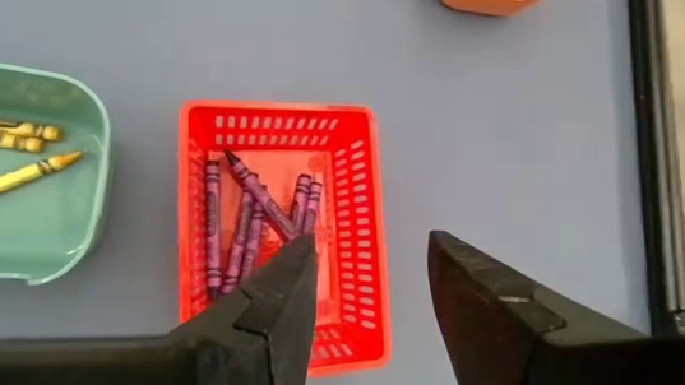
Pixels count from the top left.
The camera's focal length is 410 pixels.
**Depth estimate for the spot at (618, 5), please.**
Around 41.4 cm

**Which one is closer to the lens, the spot at (243, 290) or the spot at (128, 222), in this image?**
The spot at (243, 290)

**Estimate the distance that separates the spot at (288, 357) and the spot at (243, 290).**
Around 1.4 cm

